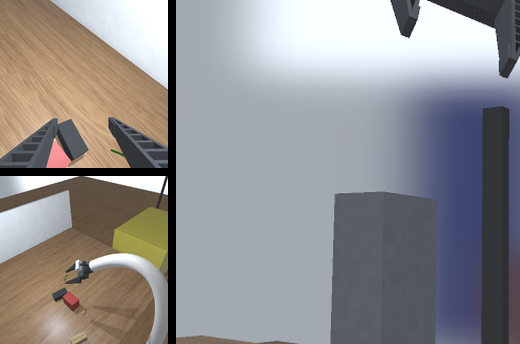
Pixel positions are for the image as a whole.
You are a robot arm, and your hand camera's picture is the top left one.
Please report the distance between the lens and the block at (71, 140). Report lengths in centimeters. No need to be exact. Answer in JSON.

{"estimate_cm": 38}

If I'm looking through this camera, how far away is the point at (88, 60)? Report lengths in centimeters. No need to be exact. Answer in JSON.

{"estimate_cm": 73}

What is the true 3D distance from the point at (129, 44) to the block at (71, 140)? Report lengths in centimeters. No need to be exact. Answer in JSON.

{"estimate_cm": 70}

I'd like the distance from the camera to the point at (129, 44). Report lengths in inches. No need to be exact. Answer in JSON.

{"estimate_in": 34}

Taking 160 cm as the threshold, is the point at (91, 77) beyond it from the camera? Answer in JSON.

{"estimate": false}

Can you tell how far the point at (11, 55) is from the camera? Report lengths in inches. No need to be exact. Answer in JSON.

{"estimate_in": 22}

